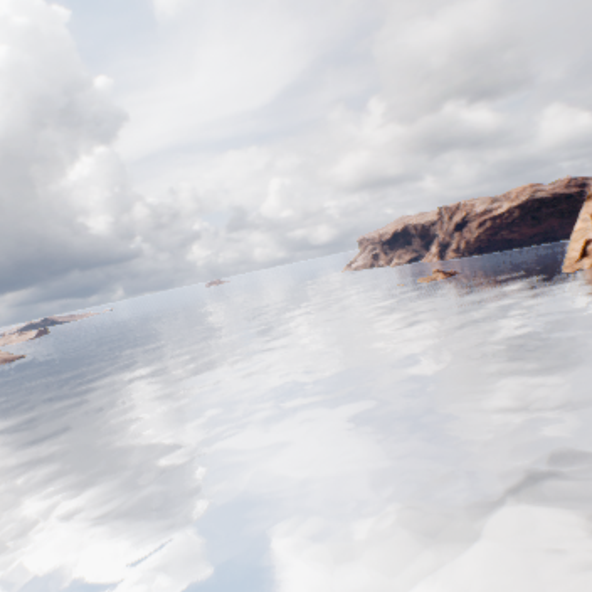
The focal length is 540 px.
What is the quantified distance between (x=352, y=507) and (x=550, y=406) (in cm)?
1586

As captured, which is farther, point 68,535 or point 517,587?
point 68,535

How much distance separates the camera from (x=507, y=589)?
18.9 metres

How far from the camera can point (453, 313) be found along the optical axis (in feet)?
241

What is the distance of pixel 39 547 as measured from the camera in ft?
87.7

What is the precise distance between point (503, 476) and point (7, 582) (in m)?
24.3

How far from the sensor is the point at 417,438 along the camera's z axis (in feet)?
110

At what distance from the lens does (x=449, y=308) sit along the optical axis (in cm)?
7796

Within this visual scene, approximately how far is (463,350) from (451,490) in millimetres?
28060

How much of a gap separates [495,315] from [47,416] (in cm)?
5350

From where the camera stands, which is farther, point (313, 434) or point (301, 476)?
point (313, 434)

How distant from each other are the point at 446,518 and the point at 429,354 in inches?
1222

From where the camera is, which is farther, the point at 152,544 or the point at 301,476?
the point at 301,476

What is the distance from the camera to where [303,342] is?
7393 cm

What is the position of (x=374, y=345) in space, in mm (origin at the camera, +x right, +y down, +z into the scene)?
(8419, 5906, 62895)

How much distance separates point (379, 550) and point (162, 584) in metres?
9.22

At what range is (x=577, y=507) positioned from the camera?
23354mm

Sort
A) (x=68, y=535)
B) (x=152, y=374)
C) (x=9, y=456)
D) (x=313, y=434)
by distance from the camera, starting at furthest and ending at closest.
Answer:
(x=152, y=374) > (x=9, y=456) > (x=313, y=434) > (x=68, y=535)

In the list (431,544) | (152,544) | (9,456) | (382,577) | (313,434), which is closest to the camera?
(382,577)

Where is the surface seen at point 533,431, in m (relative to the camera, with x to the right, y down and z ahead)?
(12.86, 7.64, 31.63)

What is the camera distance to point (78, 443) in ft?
148

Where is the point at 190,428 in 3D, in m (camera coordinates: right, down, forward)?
(-8.95, 11.16, 43.66)

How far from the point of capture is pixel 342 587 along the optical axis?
2010cm
